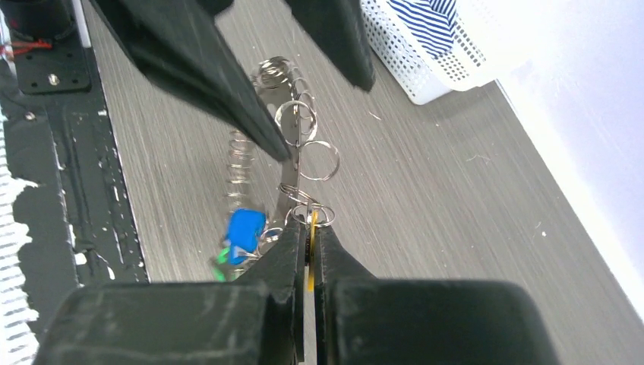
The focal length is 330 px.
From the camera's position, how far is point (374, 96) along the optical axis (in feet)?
1.81

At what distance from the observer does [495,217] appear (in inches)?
21.14

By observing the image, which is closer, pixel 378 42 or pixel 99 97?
pixel 99 97

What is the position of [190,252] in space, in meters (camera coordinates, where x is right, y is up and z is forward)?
(-0.146, -0.075, 0.376)

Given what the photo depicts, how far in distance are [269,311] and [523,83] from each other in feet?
2.57

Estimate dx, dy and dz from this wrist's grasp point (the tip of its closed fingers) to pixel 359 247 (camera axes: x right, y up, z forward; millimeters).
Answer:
(59, -64, 294)

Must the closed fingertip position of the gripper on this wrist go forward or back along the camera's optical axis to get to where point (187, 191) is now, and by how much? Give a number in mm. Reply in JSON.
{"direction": "forward", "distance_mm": 250}

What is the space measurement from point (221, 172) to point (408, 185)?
0.913ft

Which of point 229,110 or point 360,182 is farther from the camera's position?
point 360,182

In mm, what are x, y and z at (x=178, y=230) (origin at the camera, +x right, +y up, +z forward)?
(-162, -51, 380)

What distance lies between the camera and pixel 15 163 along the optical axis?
1.147 ft

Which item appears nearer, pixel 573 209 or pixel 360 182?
pixel 360 182

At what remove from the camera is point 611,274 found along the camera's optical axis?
1.871 feet

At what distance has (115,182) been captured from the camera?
377mm

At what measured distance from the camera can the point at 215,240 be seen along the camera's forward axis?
389 millimetres

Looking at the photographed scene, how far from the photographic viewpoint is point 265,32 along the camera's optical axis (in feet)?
1.74

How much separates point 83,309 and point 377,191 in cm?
46.6

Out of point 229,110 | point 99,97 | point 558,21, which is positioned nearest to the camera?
point 229,110

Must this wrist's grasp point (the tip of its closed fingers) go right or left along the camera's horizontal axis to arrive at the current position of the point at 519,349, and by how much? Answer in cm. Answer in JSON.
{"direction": "right", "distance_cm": 2.2}

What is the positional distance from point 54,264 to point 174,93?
0.29 metres

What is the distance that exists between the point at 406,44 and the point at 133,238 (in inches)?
18.12

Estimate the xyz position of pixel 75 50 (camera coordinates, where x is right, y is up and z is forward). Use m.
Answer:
(-0.308, 0.172, 0.412)

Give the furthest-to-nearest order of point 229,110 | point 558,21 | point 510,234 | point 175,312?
point 558,21, point 510,234, point 229,110, point 175,312

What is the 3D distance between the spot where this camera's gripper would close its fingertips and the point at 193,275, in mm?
270

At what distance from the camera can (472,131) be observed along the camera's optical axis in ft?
1.96

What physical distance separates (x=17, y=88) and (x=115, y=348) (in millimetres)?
496

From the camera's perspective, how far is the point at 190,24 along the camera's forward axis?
10.6 centimetres
